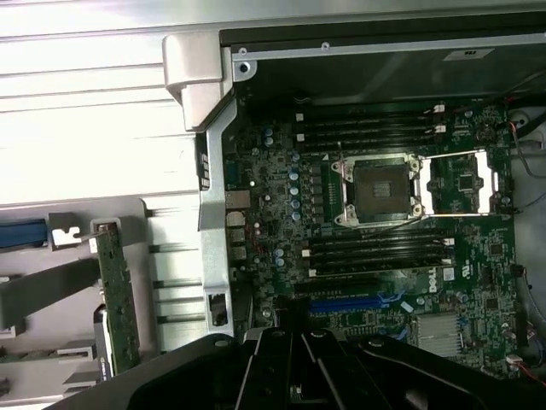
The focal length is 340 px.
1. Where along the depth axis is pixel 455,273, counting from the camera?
14.1 inches.
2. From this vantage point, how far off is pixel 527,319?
14.2 inches.
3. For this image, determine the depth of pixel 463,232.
14.0 inches.
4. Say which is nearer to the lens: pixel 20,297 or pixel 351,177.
Pixel 20,297.
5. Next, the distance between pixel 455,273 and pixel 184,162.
12.5 inches.
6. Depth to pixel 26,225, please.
11.8 inches.
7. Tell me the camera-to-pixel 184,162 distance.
14.5 inches.
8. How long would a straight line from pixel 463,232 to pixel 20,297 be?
16.1 inches.
